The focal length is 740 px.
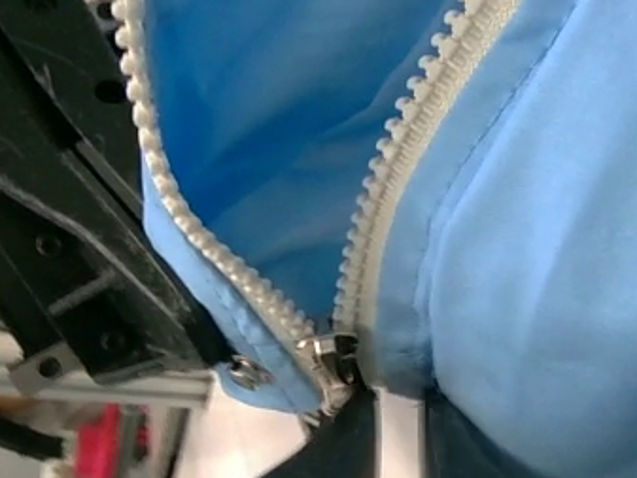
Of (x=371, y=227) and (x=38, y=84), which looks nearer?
(x=371, y=227)

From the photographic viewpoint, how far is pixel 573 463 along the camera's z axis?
109 mm

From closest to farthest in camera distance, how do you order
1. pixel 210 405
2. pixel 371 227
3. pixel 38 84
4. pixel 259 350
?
pixel 371 227 < pixel 259 350 < pixel 38 84 < pixel 210 405

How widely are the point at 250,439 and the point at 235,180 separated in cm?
53.7

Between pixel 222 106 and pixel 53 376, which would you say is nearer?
pixel 222 106

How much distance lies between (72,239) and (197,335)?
7.8 centimetres

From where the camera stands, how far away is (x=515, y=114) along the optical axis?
10.3cm

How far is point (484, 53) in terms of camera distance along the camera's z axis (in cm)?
10.3

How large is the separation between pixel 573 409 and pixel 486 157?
0.040 m

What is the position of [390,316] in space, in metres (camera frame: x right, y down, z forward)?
(0.013, 0.014, 0.128)

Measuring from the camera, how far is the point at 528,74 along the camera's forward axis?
10.2 cm

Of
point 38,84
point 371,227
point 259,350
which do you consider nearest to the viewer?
point 371,227

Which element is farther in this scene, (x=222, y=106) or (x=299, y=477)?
(x=222, y=106)

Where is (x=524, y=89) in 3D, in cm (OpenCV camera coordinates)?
(2.9, -2.1, 10.2)

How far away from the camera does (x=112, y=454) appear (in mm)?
1315

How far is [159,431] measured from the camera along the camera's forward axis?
1092mm

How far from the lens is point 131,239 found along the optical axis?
0.168m

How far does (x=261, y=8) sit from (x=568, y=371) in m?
0.076

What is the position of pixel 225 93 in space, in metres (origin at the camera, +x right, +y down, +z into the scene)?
(-0.015, -0.025, 0.133)

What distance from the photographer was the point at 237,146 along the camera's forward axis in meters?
0.138

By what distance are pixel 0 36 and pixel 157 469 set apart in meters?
0.973

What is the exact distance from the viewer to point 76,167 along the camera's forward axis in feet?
0.615
